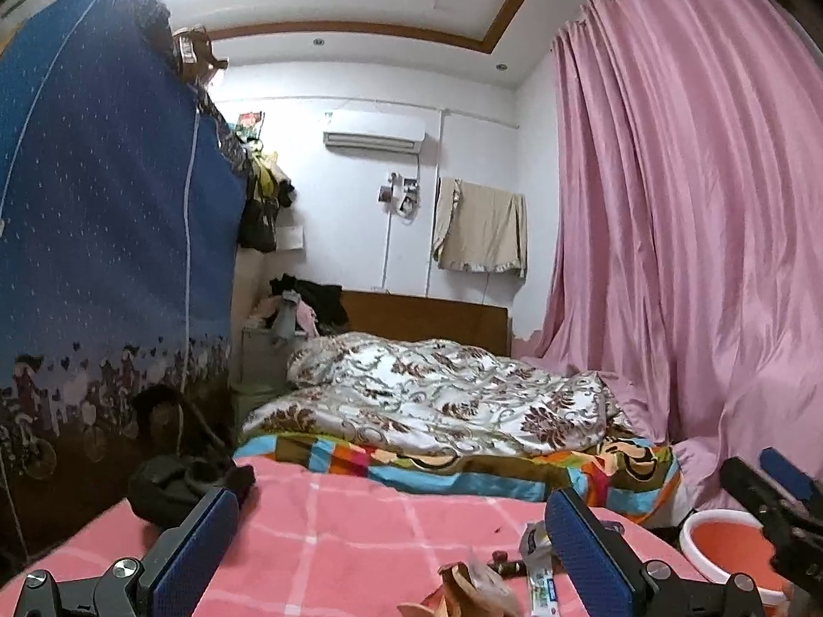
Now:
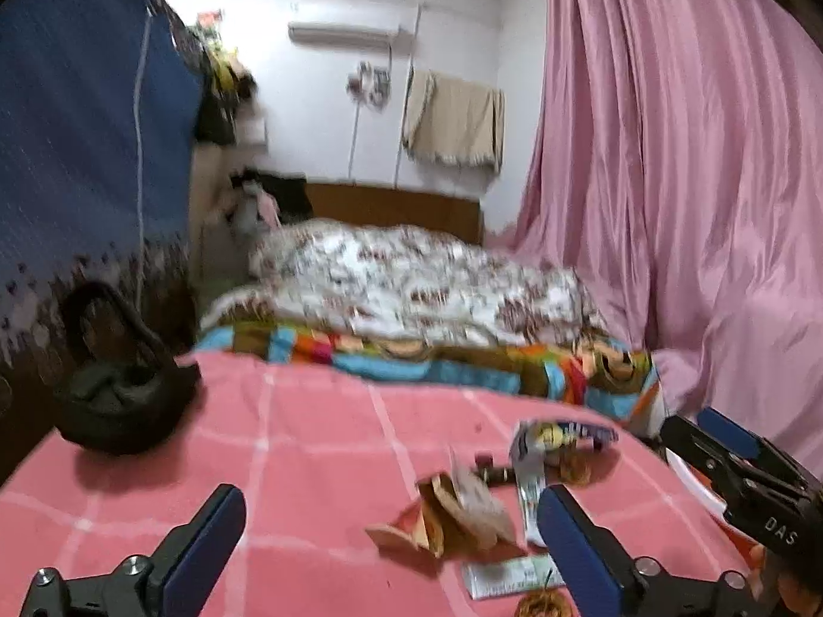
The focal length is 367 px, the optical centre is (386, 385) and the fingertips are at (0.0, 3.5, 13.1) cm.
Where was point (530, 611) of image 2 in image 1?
out of view
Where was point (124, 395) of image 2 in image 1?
[194, 487]
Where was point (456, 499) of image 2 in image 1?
[470, 582]
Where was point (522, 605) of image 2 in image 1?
out of view
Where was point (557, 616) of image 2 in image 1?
out of view
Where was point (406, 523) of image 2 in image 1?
[430, 603]
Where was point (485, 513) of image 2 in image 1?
[496, 594]
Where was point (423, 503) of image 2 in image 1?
[445, 587]
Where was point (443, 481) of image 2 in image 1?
[460, 568]
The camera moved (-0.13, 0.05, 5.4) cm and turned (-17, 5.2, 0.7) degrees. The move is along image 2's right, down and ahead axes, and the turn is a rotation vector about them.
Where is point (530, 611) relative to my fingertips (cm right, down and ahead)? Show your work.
In image 1: out of view, so can't triangulate
Estimated depth ≈ 13.8 cm
Right of the camera ≈ 6.7 cm
Down from the camera ≈ 10.6 cm
From the fingertips = (right, down, depth) - fingertips = (6.7, 10.6, 13.8) - (0.0, 3.5, 13.1) = (6.7, 7.1, 0.7) cm
Between the fingers? no
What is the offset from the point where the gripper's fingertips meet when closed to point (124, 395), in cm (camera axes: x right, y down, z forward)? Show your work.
In image 1: (194, 487)
Lens distortion: too large to triangulate
Estimated depth ≈ 18.9 cm
Right of the camera ≈ -16.7 cm
Down from the camera ≈ 0.6 cm
From the fingertips = (right, down, depth) - fingertips = (-16.7, 0.6, 18.9) - (0.0, 3.5, 13.1) = (-16.7, -2.9, 5.8) cm
Between the fingers? no
